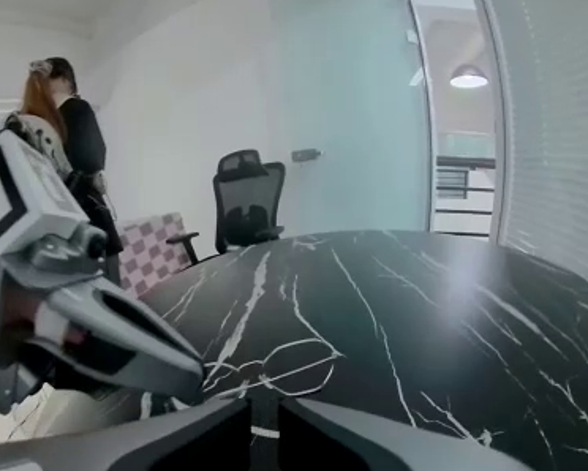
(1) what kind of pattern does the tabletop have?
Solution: it's black with white marble-like veins running across it.
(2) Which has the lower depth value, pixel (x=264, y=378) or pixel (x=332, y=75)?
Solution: Pixel (x=264, y=378)
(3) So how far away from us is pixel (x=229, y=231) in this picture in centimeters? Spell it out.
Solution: One hundred sixty centimetres
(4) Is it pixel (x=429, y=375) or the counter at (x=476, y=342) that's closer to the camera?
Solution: Pixel (x=429, y=375)
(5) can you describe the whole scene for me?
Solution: it's a bright room with white walls, seen from just above a dark table with a robot arm reaching in from the left. two people stand at the far left, and there's an office chair behind the table. a frosted glass panel and an opening to another area are at the back right.
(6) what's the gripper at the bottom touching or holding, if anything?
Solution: looks like thin wire-framed glasses
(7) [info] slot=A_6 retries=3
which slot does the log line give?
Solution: A_6
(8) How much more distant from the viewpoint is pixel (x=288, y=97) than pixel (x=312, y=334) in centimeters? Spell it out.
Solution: One hundred thirty-nine centimetres
